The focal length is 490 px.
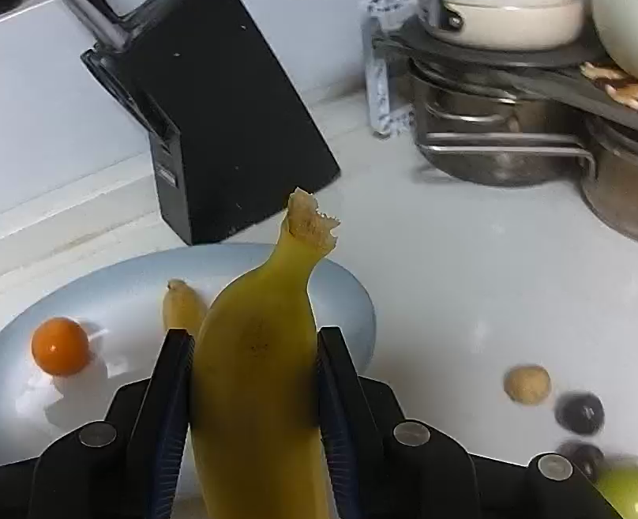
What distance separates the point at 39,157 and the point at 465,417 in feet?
1.432

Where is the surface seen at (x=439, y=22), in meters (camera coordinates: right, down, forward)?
(0.117, -0.212, 0.401)

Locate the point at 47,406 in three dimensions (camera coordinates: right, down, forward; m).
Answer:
(-0.197, 0.115, 0.311)

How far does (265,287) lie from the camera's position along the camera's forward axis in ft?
0.356

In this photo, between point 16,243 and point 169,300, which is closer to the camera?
point 169,300

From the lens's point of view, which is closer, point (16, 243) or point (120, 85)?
point (120, 85)

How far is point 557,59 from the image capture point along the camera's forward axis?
36.0 centimetres

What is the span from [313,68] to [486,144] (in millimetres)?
231

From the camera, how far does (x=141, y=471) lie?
2.74 inches

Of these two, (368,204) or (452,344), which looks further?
(368,204)

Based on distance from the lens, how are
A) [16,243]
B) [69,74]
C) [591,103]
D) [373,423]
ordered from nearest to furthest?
[373,423] → [591,103] → [69,74] → [16,243]

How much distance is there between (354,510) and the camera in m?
0.071

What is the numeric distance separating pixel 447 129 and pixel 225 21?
0.225 m

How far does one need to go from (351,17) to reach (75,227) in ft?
1.273

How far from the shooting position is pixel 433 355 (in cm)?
32.5

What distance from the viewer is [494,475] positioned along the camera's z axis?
0.075 metres

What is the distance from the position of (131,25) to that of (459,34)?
0.280 metres

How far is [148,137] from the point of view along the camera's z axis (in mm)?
469

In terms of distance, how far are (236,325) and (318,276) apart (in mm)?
261

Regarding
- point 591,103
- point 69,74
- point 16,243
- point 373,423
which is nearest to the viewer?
point 373,423

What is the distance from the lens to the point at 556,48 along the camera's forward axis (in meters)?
0.373

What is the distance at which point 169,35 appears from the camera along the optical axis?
318 mm

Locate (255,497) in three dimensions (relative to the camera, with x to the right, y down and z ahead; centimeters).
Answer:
(-1.2, 5.2, 9.7)
